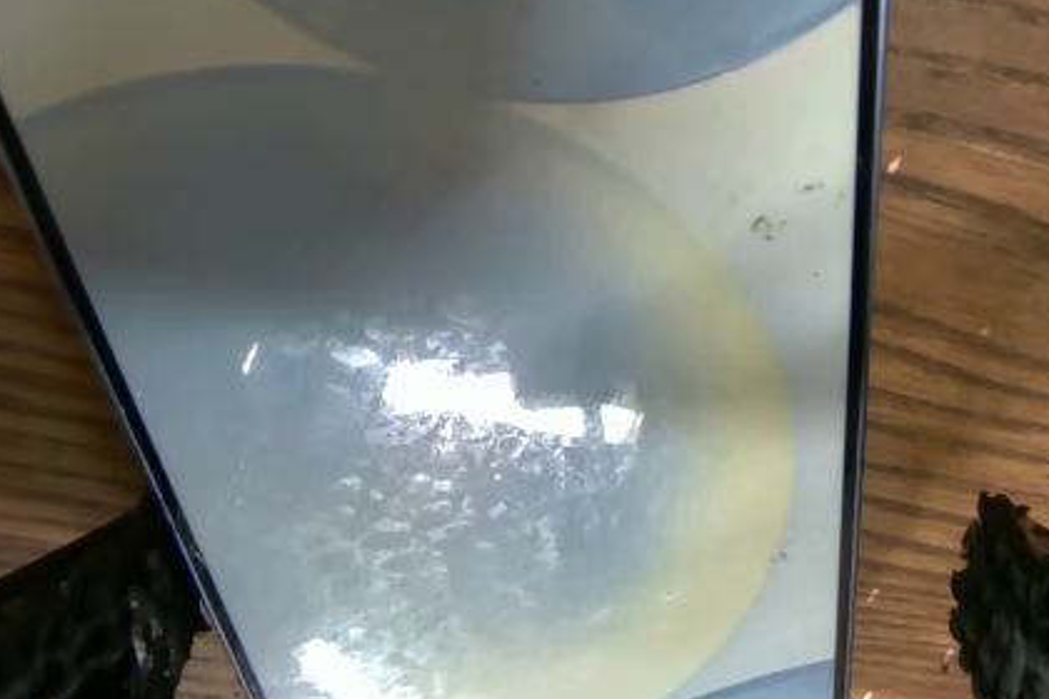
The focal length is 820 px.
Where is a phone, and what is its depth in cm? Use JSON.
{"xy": [428, 76], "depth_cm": 6.9}
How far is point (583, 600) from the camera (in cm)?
9.7
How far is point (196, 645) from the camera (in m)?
0.10
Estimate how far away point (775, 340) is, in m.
0.08
